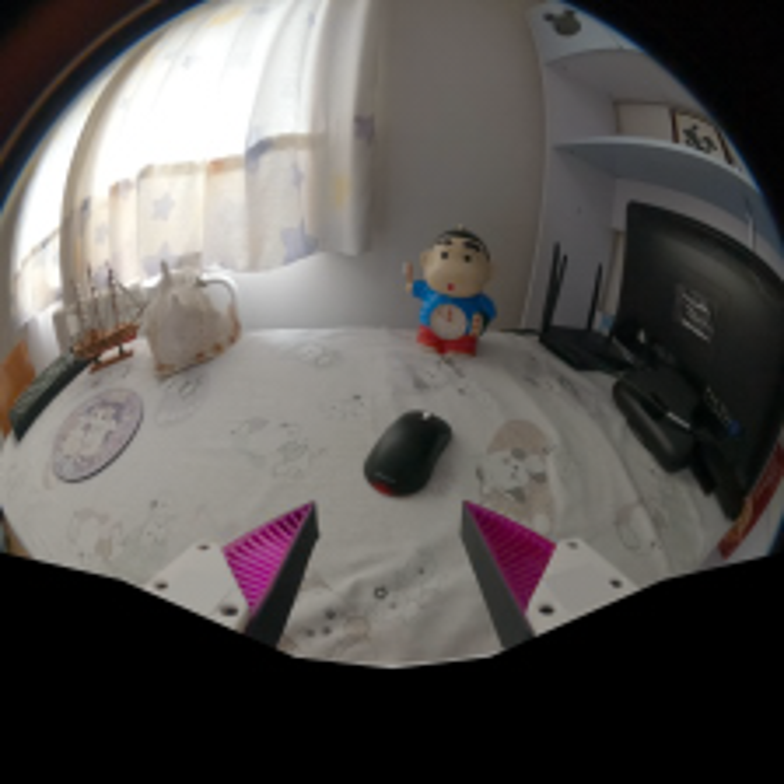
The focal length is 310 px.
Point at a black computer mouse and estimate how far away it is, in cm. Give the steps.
Position in the image: (404, 460)
Edges: (378, 438), (431, 466)
Span in the image = sqrt((431 - 378)**2 + (466 - 438)**2) = 60 px
Actual span ~ 6.3 cm
Depth = focal length * actual span / span in the image = 310 * 6.3 / 60 = 32.5 cm
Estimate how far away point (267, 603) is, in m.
0.07
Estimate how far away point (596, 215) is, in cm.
64.3
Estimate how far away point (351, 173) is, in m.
0.55
